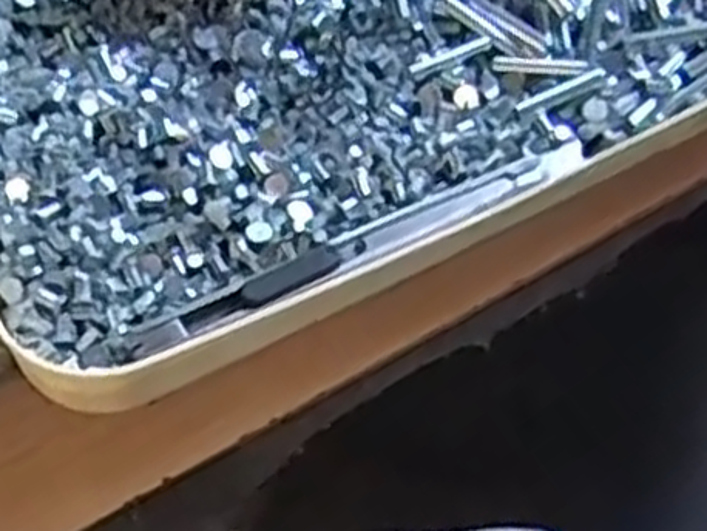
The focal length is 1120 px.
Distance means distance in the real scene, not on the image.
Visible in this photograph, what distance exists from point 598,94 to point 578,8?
0.033 metres

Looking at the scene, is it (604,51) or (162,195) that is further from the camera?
(604,51)

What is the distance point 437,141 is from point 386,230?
3.4 cm

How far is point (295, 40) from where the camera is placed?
34.7 cm

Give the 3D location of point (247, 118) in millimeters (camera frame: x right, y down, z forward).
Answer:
(-31, -43, 326)

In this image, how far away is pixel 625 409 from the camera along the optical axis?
1.737 feet

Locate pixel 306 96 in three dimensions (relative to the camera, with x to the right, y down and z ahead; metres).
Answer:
(-0.014, -0.050, 0.334)

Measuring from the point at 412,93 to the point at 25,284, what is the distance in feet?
0.414

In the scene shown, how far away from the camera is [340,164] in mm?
317

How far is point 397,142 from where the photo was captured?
321 mm

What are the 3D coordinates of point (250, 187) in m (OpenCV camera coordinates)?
(-0.029, -0.022, 0.308)

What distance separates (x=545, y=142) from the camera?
324 millimetres

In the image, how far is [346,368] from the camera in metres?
0.327

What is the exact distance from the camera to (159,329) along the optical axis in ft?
0.933

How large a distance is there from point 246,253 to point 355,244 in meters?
0.029

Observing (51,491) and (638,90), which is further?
(638,90)

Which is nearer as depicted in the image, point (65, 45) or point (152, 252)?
point (152, 252)

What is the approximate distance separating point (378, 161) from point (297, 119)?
0.030m

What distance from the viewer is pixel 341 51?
0.343 metres

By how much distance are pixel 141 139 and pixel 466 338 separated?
0.122 metres

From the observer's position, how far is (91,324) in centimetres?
28.5
